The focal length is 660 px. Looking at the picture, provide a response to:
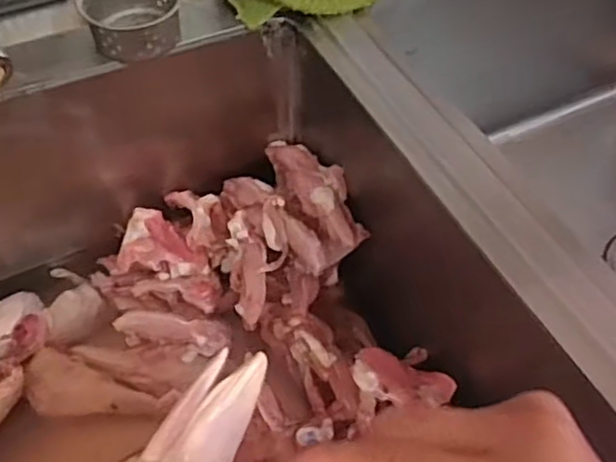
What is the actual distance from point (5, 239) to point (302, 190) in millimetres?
281

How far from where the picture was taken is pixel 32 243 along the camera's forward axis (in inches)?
24.69

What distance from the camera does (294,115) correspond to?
625mm

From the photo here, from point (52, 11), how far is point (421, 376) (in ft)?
1.339

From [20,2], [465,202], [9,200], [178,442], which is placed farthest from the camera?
[9,200]

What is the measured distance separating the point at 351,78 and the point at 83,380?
1.134 feet

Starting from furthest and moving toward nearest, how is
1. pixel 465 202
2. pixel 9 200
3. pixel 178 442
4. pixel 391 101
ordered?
pixel 9 200
pixel 391 101
pixel 465 202
pixel 178 442

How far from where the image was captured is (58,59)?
1.725ft

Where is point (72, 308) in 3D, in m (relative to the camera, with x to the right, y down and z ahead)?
(-0.218, 0.071, 0.616)

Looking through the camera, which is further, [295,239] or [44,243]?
[44,243]

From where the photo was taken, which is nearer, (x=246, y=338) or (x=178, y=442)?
(x=178, y=442)

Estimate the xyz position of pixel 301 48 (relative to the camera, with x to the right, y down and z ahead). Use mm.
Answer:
(-5, -153, 561)

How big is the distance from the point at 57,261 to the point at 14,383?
132 millimetres

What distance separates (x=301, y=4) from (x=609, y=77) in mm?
586

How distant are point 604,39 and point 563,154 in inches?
11.03

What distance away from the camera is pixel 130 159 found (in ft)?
2.090

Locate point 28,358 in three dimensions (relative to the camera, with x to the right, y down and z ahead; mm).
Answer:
(-244, 111, 584)

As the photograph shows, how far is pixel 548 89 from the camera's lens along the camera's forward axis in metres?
1.038

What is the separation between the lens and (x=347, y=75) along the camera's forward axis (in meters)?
0.504

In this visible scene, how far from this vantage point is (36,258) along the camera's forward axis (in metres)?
0.631

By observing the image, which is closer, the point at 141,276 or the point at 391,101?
the point at 391,101

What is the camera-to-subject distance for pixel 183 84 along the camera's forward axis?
2.218 ft

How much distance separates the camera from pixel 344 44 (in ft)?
1.748
